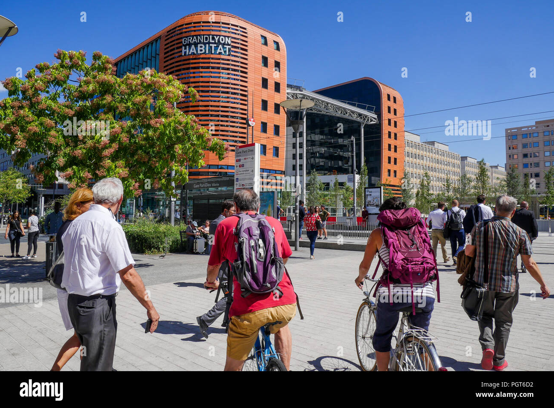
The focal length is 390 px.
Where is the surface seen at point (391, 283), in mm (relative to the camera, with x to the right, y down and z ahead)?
(839, 582, 2852)

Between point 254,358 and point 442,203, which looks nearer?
point 254,358

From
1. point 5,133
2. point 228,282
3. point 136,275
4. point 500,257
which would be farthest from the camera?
point 5,133

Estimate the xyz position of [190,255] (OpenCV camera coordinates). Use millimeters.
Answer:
(-3235, 1909, 14510)

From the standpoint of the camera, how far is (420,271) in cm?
279

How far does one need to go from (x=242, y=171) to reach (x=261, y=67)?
102 feet

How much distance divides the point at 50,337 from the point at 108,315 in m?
2.94

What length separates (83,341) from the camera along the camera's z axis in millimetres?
2650

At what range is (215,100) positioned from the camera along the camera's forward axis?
3757 centimetres

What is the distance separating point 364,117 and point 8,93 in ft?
156

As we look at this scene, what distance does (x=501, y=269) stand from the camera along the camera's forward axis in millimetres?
3785

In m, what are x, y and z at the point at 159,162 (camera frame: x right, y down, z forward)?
(-3.19, -1.14, 10.58)

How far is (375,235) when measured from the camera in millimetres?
3046

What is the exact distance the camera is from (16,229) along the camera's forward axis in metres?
14.5

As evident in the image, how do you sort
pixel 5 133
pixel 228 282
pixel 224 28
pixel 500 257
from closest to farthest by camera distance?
pixel 228 282
pixel 500 257
pixel 5 133
pixel 224 28

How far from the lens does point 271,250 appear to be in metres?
2.58

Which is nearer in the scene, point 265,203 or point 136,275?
point 136,275

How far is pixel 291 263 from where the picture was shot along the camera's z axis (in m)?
12.2

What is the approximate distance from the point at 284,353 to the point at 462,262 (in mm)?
2308

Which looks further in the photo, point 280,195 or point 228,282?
point 280,195

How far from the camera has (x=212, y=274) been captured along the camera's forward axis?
3258mm

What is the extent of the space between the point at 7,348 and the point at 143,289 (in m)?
3.06

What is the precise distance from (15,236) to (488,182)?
144ft
